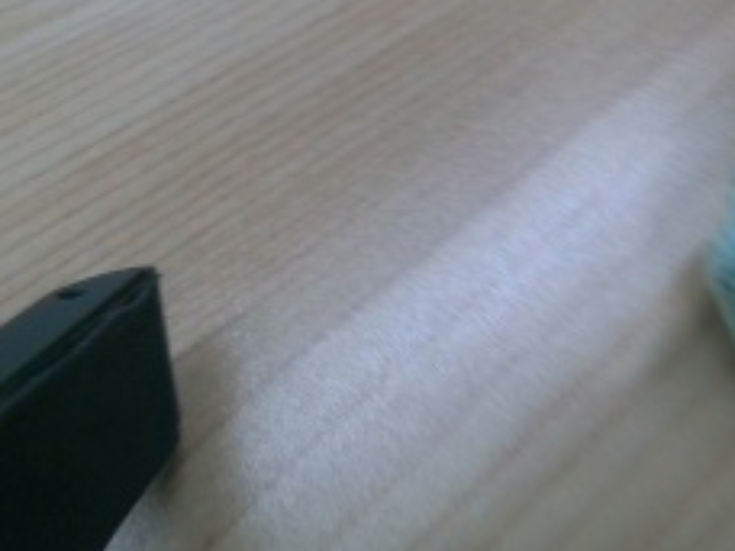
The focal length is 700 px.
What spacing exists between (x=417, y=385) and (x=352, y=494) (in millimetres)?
17

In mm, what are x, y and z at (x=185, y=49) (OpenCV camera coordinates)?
(-31, -39, 127)

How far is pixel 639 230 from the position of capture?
10.6 cm

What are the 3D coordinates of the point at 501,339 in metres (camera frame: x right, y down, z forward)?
(0.020, 0.009, 0.101)

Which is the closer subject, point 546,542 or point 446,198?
point 546,542

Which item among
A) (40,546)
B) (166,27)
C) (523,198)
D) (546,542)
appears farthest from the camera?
(166,27)

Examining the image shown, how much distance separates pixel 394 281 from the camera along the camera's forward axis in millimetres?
106

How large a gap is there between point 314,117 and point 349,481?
60 mm

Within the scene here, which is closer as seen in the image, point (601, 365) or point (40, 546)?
point (40, 546)

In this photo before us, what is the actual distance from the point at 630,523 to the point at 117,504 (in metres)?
0.063

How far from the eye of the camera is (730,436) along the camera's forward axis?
9.2 cm

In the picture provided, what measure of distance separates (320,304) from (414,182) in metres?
0.025

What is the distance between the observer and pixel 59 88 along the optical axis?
127mm

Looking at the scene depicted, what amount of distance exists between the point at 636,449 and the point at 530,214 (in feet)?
0.129

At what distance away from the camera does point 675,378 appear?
0.315 ft

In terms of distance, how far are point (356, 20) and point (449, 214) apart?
0.042 metres

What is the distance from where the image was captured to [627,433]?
0.094 metres

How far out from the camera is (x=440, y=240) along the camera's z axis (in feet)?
0.356

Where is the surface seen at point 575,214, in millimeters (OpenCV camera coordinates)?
(33, -10, 108)

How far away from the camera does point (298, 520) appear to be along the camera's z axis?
0.094 metres

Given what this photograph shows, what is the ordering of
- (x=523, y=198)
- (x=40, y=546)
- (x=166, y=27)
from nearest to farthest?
(x=40, y=546) < (x=523, y=198) < (x=166, y=27)

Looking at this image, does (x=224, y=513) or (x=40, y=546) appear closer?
(x=40, y=546)

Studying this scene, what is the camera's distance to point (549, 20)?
12.3 cm
